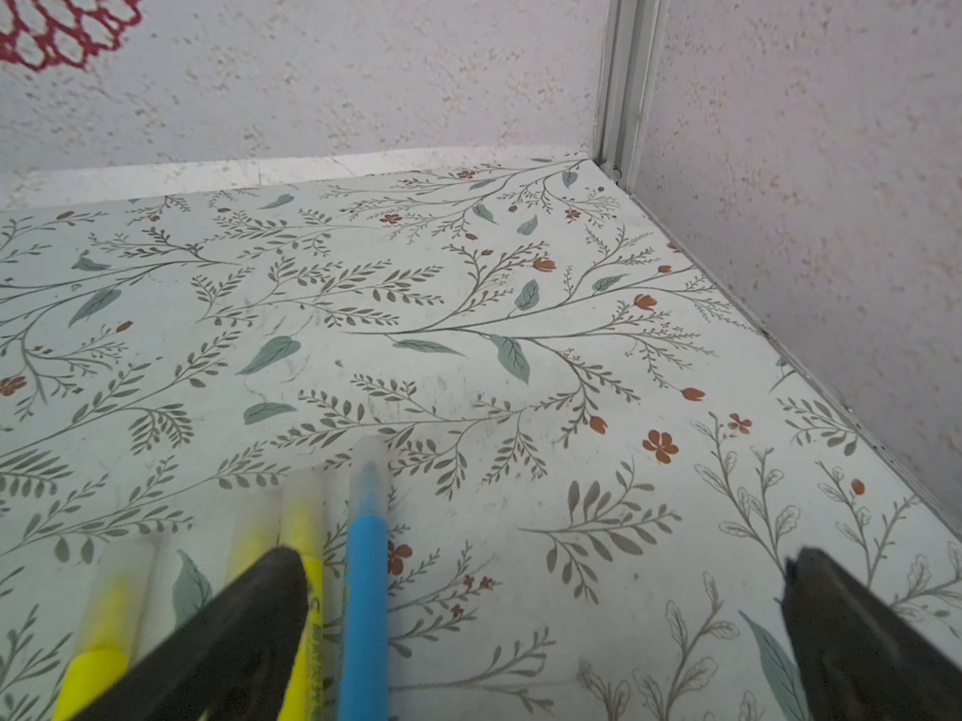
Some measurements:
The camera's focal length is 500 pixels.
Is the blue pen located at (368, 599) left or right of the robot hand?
Left.

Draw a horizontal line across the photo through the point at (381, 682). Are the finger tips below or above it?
Above.

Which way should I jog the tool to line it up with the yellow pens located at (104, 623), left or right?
Left.

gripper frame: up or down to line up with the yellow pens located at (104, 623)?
Down.

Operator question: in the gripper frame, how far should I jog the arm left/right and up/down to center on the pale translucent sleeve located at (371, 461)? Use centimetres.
7.7 cm left / 6.6 cm down.

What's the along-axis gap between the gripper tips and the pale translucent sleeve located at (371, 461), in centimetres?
9.8 cm.

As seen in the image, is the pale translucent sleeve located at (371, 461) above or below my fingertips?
Above.

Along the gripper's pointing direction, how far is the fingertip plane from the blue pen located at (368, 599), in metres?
0.047 m.

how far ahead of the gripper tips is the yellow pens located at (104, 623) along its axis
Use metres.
0.039 m.

